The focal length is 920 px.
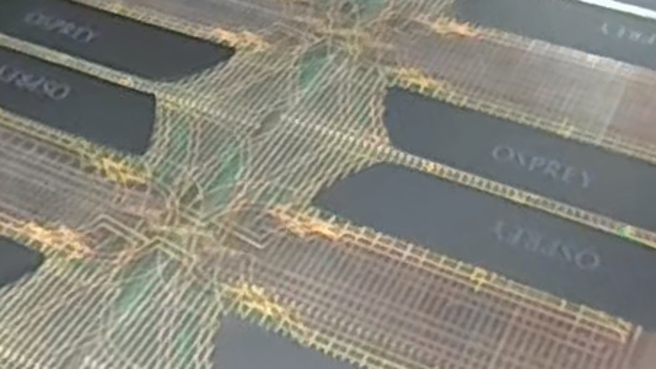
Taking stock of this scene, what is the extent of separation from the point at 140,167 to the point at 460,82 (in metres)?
0.422

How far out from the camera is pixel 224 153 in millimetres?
1141

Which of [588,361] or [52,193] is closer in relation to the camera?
[588,361]

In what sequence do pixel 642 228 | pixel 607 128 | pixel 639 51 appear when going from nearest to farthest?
1. pixel 642 228
2. pixel 607 128
3. pixel 639 51

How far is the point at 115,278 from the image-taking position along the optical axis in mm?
1025

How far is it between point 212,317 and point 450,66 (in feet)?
1.558

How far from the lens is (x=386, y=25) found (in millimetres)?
1272

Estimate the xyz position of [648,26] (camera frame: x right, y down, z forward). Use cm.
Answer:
(43.2, -21.3, 122.0)

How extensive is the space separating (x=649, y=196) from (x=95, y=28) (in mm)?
783

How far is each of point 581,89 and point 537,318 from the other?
35.7 centimetres

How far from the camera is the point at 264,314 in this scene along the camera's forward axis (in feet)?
3.198

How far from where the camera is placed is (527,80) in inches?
46.95

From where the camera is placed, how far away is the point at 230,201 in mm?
1090

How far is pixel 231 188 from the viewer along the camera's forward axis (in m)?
1.103

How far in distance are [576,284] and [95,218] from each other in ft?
1.803

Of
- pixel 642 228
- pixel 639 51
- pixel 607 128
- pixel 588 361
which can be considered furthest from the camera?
pixel 639 51

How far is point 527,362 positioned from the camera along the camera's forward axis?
2.992ft

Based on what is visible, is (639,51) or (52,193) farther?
(639,51)

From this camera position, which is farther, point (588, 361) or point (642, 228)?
point (642, 228)

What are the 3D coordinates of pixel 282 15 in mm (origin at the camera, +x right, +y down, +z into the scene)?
(-65, -240, 1313)

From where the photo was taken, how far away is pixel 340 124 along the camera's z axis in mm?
1159

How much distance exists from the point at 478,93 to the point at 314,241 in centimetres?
31.5

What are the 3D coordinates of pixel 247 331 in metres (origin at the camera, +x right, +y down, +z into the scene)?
(-0.083, 0.152, 0.962)
